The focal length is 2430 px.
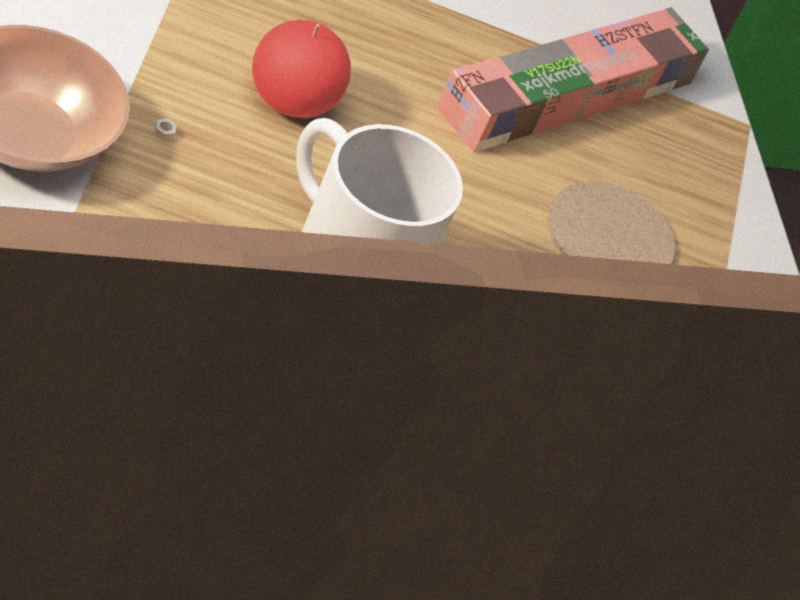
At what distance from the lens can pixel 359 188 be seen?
1.551 m

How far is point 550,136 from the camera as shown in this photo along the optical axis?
1693mm

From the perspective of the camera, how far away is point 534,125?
1.680 metres

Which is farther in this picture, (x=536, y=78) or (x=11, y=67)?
(x=536, y=78)

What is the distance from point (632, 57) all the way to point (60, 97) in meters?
0.413

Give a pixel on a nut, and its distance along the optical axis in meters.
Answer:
[167, 126], 1.584 meters

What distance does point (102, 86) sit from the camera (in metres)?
1.559

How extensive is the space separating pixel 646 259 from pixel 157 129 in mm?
339

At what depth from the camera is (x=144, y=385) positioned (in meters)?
0.943

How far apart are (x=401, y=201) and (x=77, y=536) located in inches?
22.72

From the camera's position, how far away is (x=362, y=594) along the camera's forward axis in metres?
1.086

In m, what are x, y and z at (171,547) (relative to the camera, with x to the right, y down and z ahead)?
(-0.097, 0.105, 1.033)

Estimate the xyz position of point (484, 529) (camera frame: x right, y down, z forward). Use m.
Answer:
(0.037, 0.100, 1.059)

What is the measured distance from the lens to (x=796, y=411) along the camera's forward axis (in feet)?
3.360

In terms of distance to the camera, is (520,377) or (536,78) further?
(536,78)

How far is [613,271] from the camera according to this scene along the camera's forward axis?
95.3cm

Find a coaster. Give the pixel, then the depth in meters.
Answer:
(608, 224), 1.647 meters

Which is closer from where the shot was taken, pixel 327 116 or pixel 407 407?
pixel 407 407

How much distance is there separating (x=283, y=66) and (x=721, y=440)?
2.064 ft
